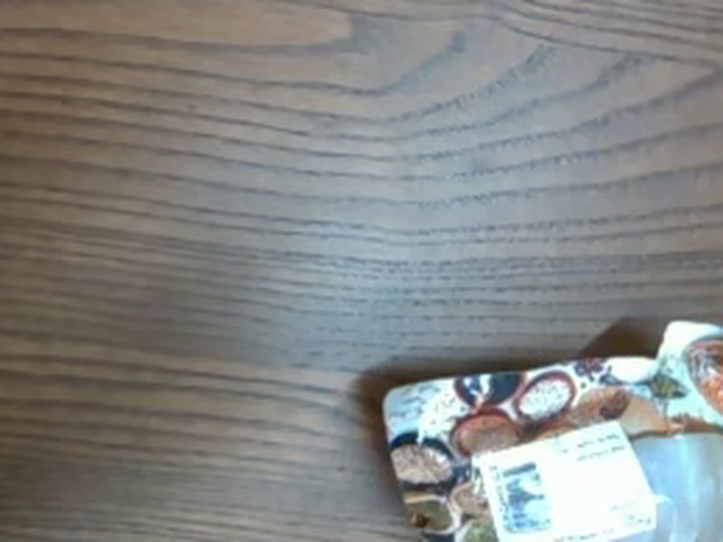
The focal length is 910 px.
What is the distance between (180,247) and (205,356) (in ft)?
0.127

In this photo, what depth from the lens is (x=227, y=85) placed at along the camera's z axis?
12.21 inches

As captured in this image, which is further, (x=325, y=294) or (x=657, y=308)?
(x=657, y=308)

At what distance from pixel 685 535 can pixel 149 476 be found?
7.10 inches

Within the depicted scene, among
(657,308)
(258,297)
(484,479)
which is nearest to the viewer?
(484,479)

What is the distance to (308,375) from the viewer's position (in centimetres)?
31.9

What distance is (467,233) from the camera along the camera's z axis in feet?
1.076

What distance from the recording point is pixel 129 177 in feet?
1.001

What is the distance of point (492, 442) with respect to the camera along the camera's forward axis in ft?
0.965

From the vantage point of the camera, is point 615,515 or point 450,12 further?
point 450,12

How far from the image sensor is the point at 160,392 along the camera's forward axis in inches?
12.20

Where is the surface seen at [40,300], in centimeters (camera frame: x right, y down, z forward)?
(-11.0, 1.0, 30.1)

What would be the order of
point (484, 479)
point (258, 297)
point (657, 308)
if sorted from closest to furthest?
1. point (484, 479)
2. point (258, 297)
3. point (657, 308)

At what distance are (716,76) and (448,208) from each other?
107mm

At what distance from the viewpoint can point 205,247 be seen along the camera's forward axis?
31.1 centimetres

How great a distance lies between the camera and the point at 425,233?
325mm

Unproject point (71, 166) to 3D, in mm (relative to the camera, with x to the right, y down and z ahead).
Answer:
(-99, -36, 301)

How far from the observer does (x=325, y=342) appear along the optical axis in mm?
320

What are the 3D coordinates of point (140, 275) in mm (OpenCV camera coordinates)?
(-76, 1, 307)

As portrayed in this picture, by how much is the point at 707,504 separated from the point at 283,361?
0.148 meters

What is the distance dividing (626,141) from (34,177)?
207 mm

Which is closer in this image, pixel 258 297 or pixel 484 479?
pixel 484 479

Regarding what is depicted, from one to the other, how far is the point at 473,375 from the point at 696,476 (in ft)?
0.267
